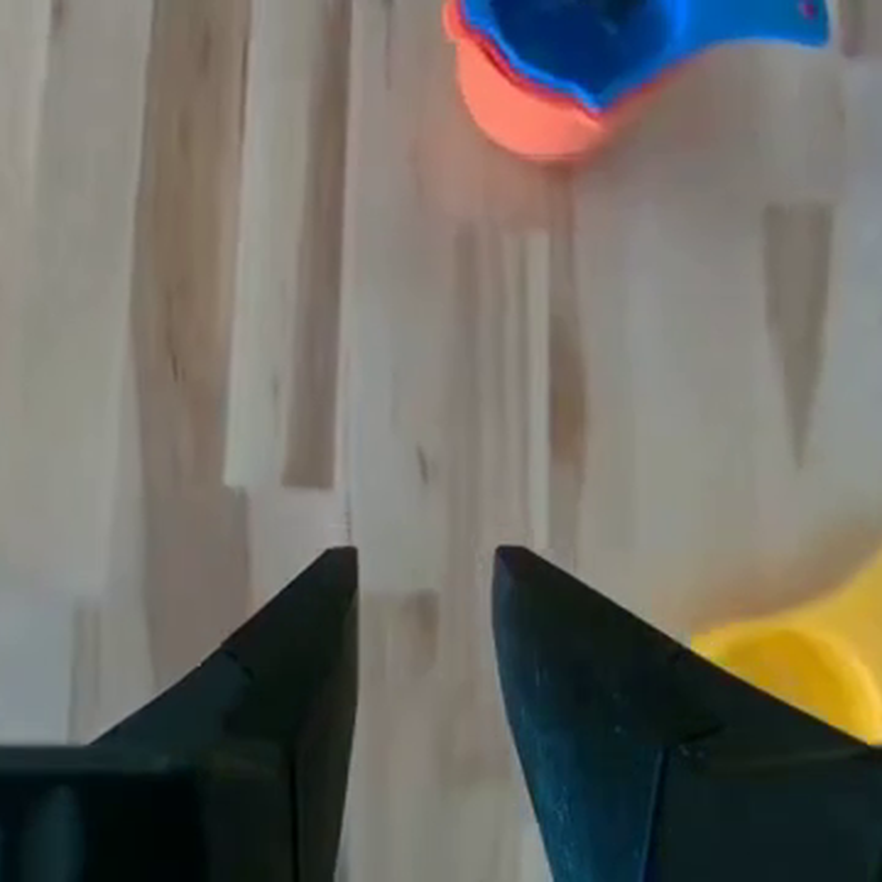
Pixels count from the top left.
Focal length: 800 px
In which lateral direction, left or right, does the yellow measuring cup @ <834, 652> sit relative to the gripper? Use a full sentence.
To reach the yellow measuring cup @ <834, 652>, the hand has to go right.

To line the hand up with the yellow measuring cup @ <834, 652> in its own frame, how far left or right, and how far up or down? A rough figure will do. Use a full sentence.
To line the gripper up with the yellow measuring cup @ <834, 652> in its own frame, it should move 16cm to the right and 11cm down.

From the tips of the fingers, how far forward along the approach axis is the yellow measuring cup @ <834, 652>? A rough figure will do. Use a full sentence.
In the pointing direction, the distance still to close between the jaws and the yellow measuring cup @ <834, 652> is 15cm.

